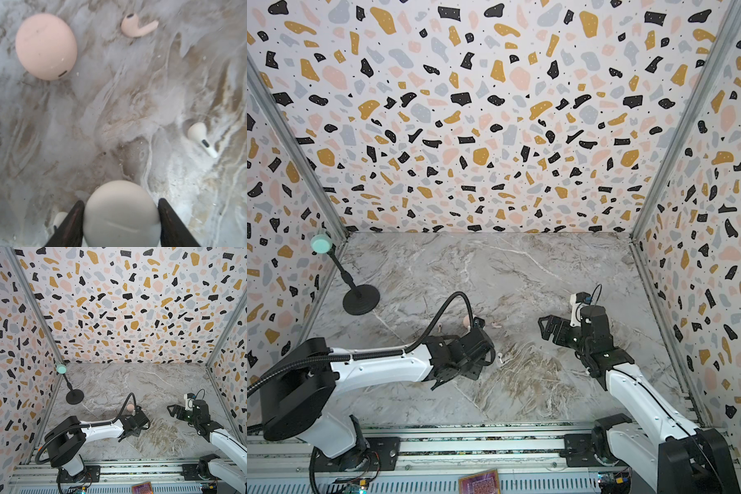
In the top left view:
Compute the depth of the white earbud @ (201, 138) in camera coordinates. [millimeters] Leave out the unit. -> 111
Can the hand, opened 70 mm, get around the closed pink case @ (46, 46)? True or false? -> true
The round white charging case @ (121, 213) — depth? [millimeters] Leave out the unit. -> 79
